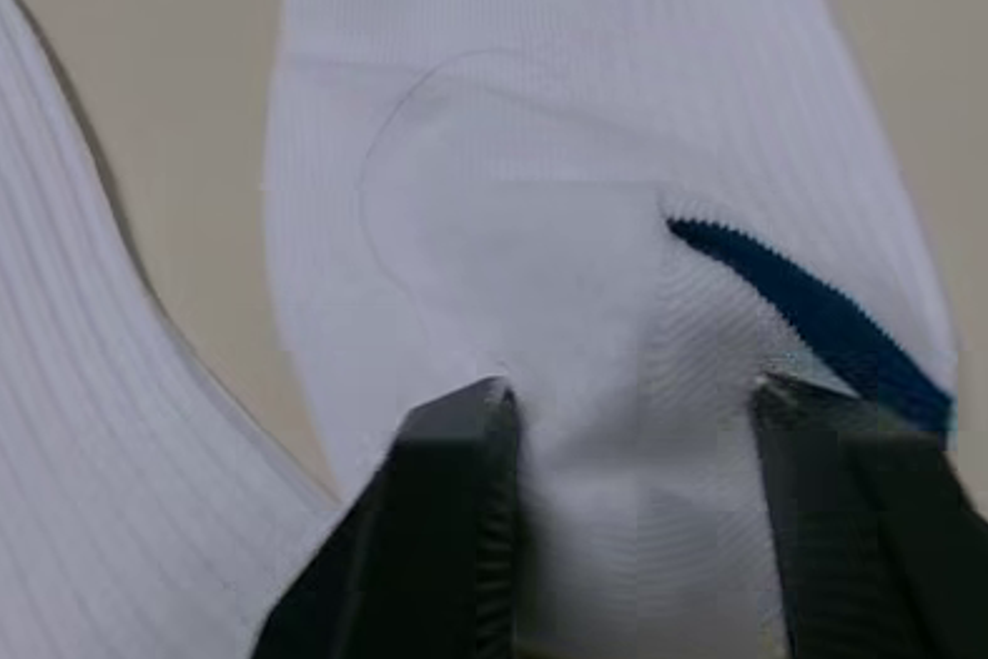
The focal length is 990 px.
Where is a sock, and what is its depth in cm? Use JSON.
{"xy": [583, 166], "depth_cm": 11.8}
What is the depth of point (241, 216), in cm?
12.2
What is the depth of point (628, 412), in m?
0.092
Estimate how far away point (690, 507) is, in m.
0.093
